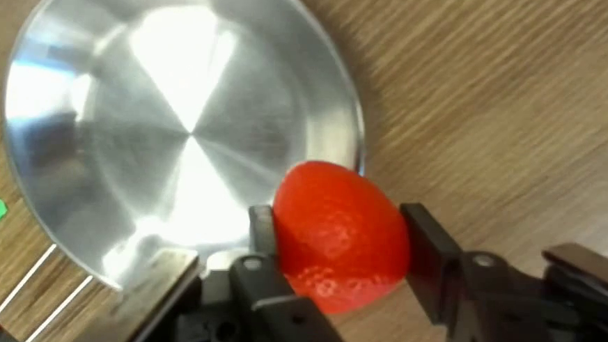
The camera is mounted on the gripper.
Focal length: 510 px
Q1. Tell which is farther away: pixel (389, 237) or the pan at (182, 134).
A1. pan at (182, 134)

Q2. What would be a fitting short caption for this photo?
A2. Gripper holding a red object

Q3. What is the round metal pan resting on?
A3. The pan is resting on a brown wood-grain surface.

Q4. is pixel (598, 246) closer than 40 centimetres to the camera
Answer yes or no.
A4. yes

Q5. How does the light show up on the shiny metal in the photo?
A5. It makes bright white reflections that fan out from the centre of the metal.

